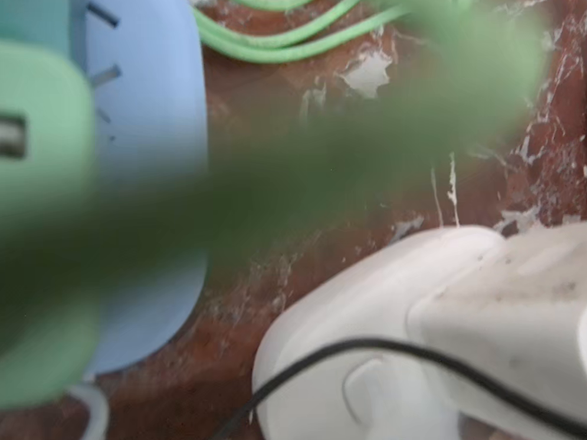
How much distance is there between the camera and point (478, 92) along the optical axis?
16.3 centimetres

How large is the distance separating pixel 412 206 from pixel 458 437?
7.7cm

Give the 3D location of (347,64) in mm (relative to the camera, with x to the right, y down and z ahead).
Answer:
(21, -53, 148)

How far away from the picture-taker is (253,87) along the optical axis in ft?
0.454

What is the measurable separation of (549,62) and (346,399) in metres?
0.171

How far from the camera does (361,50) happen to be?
15.0 cm

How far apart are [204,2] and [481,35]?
0.113 metres

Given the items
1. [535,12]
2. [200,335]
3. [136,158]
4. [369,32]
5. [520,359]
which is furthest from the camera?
[535,12]

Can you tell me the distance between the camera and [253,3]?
13.7 centimetres

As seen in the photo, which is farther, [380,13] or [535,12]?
[535,12]

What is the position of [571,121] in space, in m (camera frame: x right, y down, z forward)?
(0.133, -0.044, 0.176)

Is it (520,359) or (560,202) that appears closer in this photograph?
(520,359)

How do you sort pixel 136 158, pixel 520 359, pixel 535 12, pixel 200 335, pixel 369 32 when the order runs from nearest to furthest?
pixel 520 359, pixel 136 158, pixel 200 335, pixel 369 32, pixel 535 12

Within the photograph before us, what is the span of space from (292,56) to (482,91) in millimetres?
84

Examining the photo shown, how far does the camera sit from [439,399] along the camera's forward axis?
109 millimetres

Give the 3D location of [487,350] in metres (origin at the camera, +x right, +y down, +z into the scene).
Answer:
(0.041, 0.026, 0.079)

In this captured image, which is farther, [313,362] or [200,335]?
[200,335]

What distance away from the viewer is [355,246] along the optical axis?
0.468 ft

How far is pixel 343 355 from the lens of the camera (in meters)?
0.106

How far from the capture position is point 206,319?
12.8 centimetres

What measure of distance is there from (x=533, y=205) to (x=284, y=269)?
11.6 cm

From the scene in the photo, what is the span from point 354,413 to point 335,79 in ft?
0.346

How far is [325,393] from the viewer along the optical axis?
0.104 m
